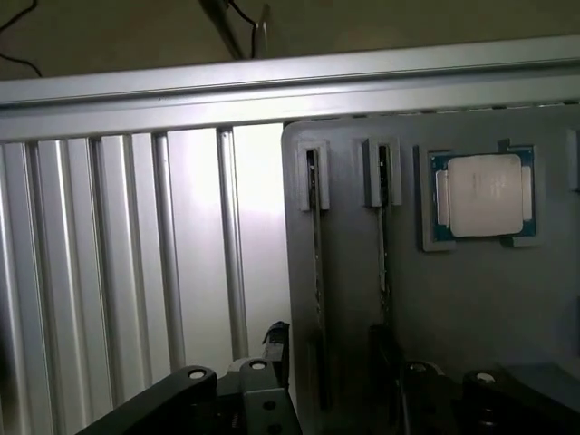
The ram stick at pixel (313, 290) has a depth from the camera of 20 cm.
Measured from the camera, point (99, 49) is 111 cm away.
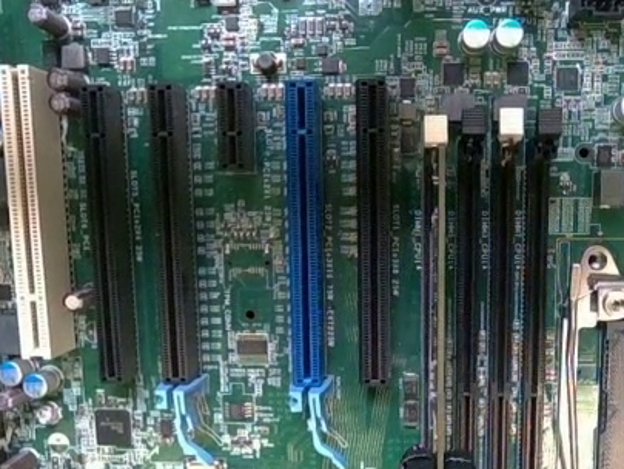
The white latch at pixel (435, 128) has a depth from the camera of 16 cm.
Measured from the camera, point (540, 389) is 18 cm away.
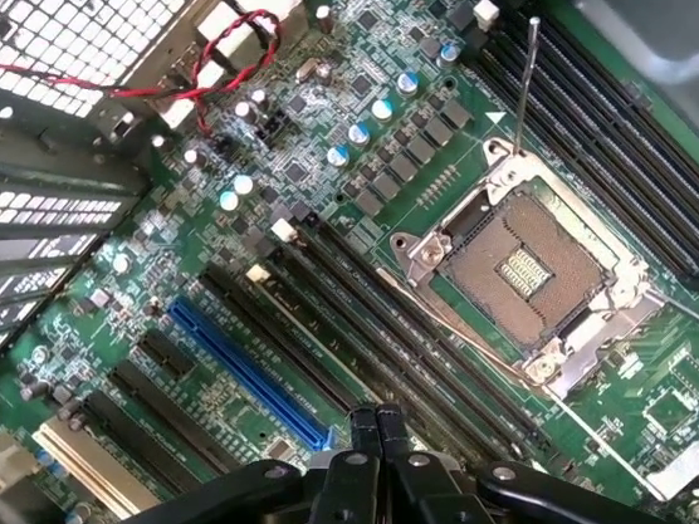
Point (245, 192) has a depth from the camera of 21 cm.
Measured from the camera, the empty processor socket at pixel (522, 264) is 21 cm away.
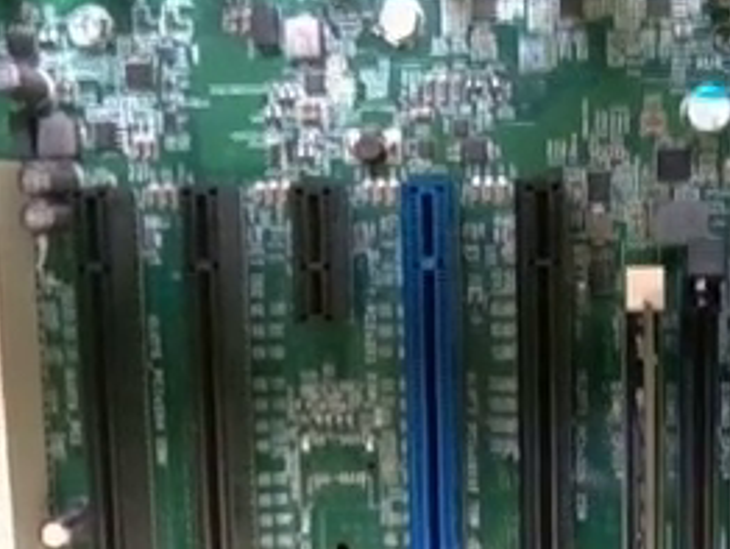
Point (174, 307) has a depth from the camera of 22 cm.
Measured from the camera, point (344, 185) is 21 cm away.
